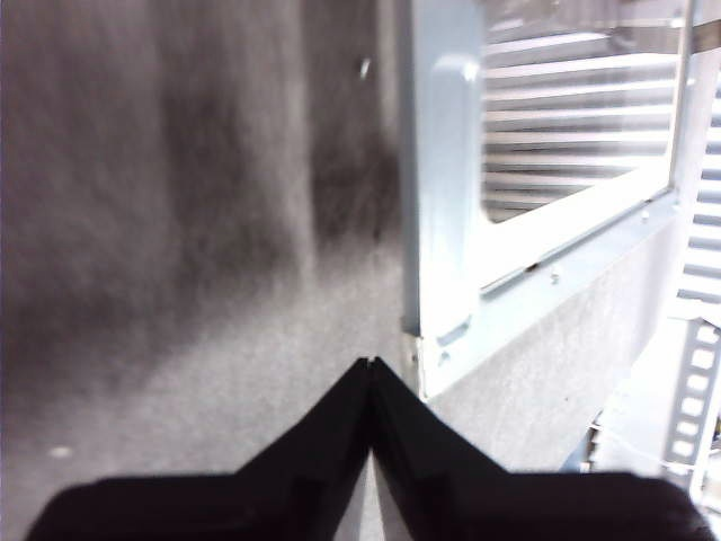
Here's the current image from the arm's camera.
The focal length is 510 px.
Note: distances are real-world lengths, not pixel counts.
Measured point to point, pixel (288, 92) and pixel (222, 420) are 92 mm apart.
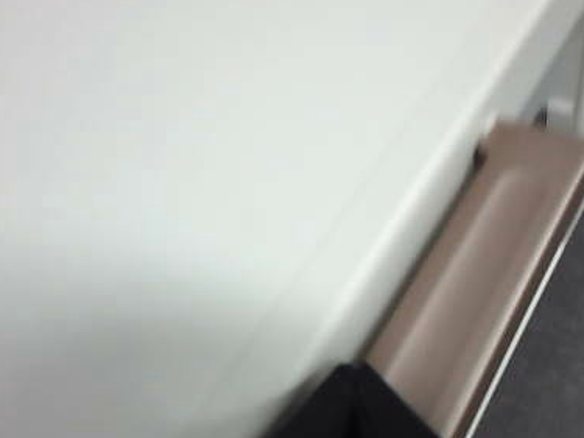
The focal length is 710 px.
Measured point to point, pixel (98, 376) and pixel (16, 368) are 16 mm apart.
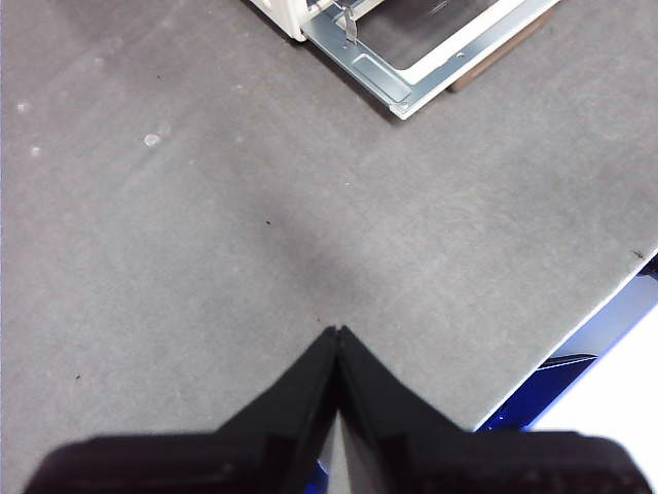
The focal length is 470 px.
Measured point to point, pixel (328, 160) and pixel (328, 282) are 130 mm apart.
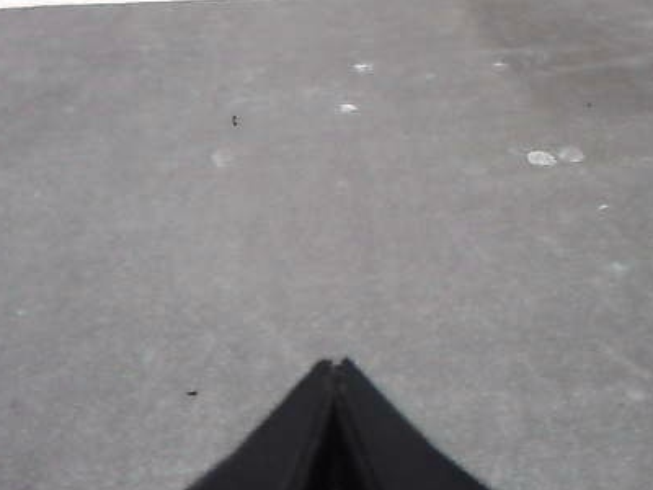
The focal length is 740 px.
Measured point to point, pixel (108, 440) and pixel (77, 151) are 239 mm apart.
